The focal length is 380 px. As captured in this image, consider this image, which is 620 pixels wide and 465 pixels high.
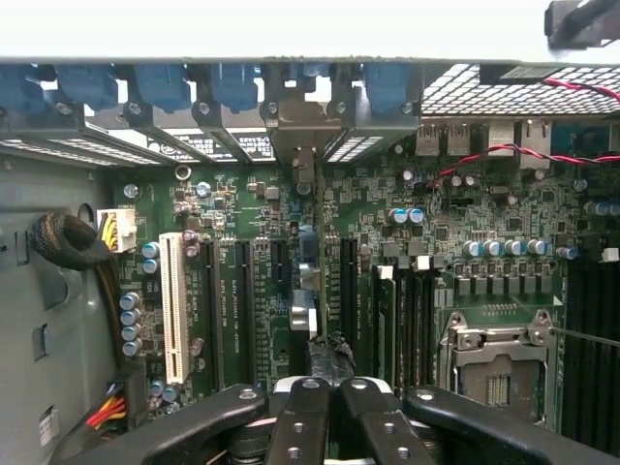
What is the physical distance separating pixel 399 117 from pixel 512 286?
0.532ft

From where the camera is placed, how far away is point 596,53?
0.254 ft

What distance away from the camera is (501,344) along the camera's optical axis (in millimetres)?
233

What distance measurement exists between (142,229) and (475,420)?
0.640 ft

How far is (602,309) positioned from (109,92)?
0.287m

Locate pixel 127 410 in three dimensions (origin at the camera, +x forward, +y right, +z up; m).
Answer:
(0.206, -0.099, -0.095)

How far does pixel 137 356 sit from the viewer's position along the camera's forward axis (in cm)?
22.4

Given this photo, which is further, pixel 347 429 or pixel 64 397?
pixel 64 397

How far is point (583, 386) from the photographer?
24.1 cm

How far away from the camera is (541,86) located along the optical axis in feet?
0.471

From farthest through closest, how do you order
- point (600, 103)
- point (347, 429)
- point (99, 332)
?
point (99, 332), point (600, 103), point (347, 429)

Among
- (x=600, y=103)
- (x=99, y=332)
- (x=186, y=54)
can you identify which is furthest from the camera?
(x=99, y=332)

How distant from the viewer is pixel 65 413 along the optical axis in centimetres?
18.1

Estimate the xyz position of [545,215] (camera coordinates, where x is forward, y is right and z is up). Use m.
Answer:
(0.232, 0.145, 0.013)

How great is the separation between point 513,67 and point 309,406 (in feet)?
0.310

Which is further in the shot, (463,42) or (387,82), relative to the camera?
(387,82)

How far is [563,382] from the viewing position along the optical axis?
0.242 meters

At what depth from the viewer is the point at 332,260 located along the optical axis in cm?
22.7

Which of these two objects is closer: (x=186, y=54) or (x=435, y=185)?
(x=186, y=54)

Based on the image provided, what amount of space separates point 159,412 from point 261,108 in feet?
0.658

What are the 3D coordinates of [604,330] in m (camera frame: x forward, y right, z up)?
(0.239, 0.187, -0.060)

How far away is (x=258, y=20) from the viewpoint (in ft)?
0.238

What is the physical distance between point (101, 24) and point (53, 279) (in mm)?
143
